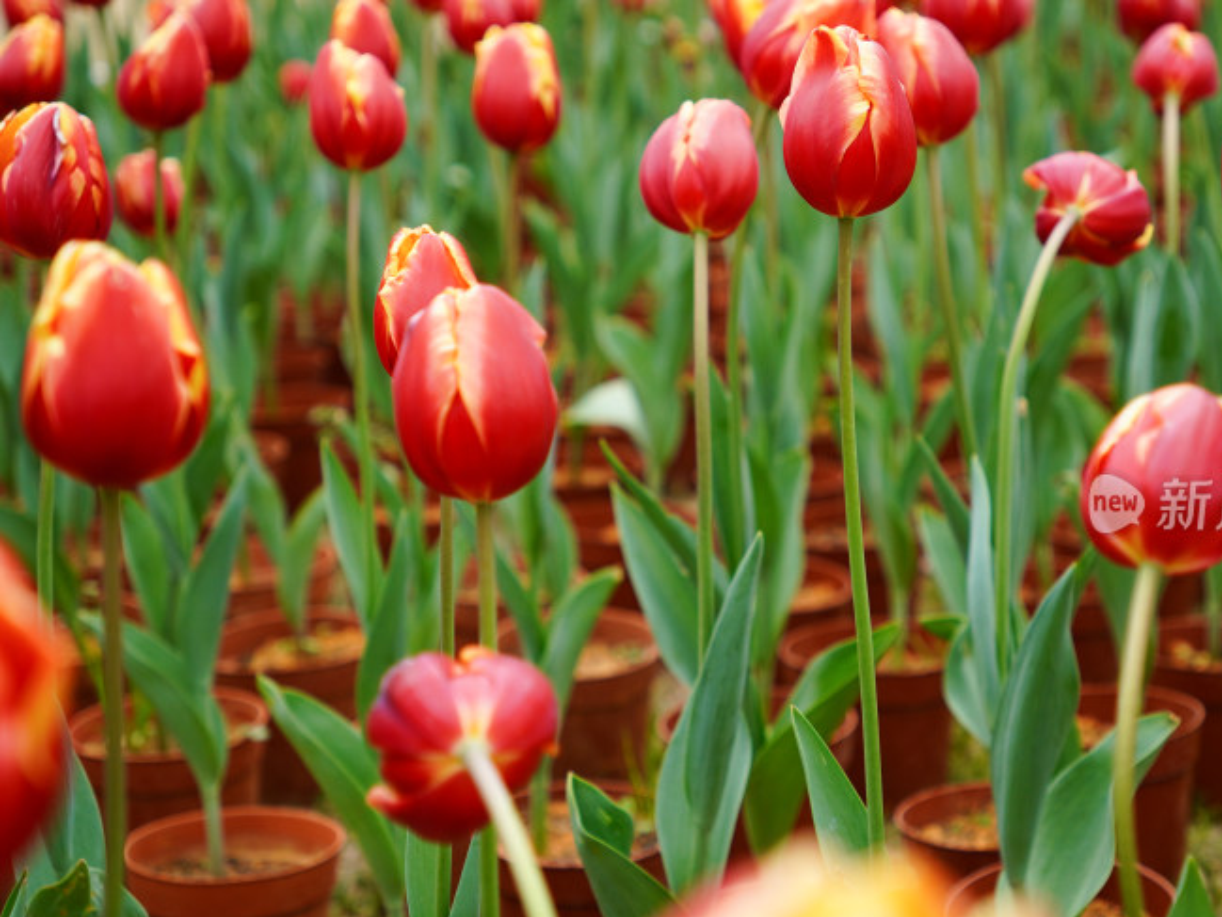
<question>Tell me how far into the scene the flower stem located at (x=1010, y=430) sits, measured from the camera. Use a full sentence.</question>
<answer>The camera is separated from the flower stem located at (x=1010, y=430) by 109.0 centimetres.</answer>
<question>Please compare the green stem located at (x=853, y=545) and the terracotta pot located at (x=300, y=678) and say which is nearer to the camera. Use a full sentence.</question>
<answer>Looking at the green stem located at (x=853, y=545) and the terracotta pot located at (x=300, y=678), the camera sits closer to the green stem.</answer>
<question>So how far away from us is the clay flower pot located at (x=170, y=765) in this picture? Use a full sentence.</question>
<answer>The depth at the clay flower pot located at (x=170, y=765) is 144.8 centimetres.</answer>
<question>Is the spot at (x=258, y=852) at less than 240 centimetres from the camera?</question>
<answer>yes</answer>
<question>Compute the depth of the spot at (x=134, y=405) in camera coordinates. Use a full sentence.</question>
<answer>Seen from the camera, the spot at (x=134, y=405) lies at a depth of 73.0 centimetres.</answer>
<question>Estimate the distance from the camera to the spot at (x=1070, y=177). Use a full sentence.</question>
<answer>Measured from the camera, the spot at (x=1070, y=177) is 108.1 centimetres away.</answer>
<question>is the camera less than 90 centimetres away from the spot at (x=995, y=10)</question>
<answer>no</answer>
